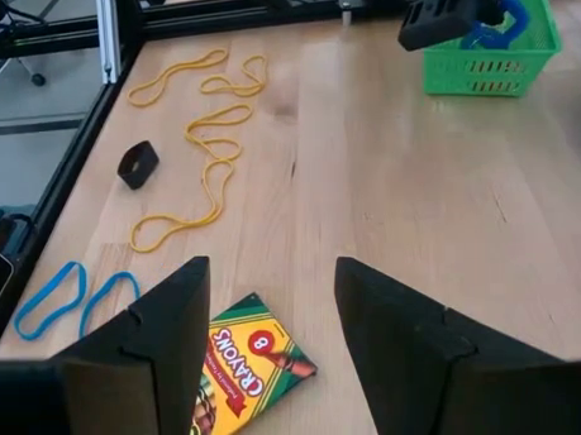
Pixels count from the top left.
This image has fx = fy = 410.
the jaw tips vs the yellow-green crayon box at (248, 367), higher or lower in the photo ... higher
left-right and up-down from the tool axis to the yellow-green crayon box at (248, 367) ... left: 0.005 meters / down: 0.140 meters
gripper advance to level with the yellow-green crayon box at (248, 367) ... 0.120 meters
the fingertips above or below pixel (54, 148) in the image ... below
